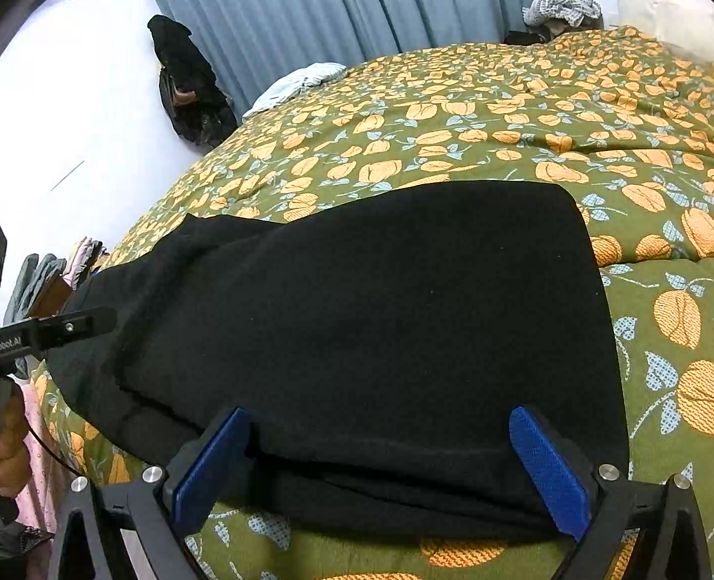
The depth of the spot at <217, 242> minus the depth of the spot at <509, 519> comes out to 159 mm.
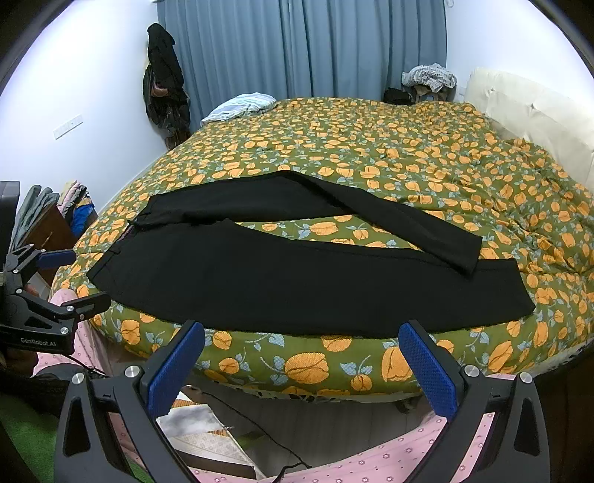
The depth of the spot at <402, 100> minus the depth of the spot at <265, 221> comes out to 1283 mm.
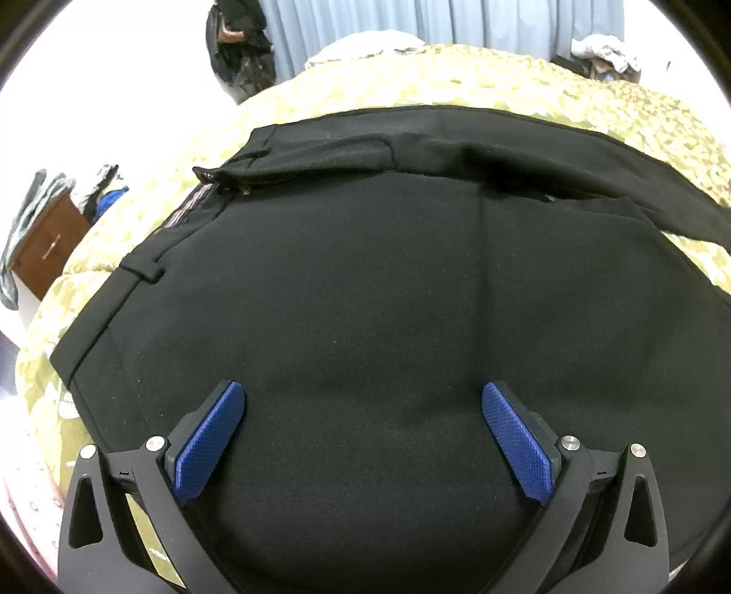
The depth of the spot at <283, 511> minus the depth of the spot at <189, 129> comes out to -1441 mm.
